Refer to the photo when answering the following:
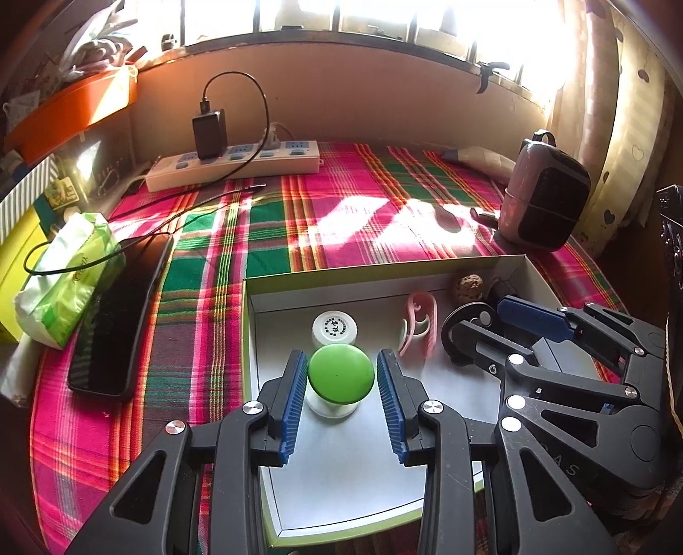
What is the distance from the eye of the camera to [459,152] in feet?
1.374

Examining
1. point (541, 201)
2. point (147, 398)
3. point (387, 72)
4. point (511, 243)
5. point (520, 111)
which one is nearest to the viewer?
point (147, 398)

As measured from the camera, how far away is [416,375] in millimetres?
160

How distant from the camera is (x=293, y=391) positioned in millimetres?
90

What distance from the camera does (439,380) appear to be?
15.8 centimetres

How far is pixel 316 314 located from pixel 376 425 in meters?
0.085

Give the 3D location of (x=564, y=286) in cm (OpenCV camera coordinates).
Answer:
(27.6, -0.5, 24.0)

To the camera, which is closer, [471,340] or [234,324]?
[471,340]

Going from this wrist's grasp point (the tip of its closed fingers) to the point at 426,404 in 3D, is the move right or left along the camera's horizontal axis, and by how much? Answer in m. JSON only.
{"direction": "right", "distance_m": 0.029}

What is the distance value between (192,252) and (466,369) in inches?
9.75

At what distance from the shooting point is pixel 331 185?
0.309 m

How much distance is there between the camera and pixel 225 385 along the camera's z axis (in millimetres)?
144

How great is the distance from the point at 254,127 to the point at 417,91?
314 mm

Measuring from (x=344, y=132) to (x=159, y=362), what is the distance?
0.471 metres

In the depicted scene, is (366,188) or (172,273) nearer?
(172,273)

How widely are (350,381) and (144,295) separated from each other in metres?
0.170

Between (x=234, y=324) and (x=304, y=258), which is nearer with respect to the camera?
(x=234, y=324)

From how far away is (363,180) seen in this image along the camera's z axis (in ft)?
1.081

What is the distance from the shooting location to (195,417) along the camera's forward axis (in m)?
0.128

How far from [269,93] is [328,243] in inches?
13.67

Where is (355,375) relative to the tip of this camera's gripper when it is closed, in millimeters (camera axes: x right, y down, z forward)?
(7, 7, -6)

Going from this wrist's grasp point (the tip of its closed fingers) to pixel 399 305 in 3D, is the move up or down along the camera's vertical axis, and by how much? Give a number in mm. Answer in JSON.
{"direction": "up", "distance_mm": 24}

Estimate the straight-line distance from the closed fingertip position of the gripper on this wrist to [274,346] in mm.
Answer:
54

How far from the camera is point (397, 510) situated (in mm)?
103

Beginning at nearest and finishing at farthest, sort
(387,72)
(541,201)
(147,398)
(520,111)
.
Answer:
(147,398) < (541,201) < (387,72) < (520,111)

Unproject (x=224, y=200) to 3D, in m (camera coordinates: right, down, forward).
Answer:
(-0.137, -0.106, 0.276)

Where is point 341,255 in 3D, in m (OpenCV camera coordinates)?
(0.000, -0.030, 0.225)
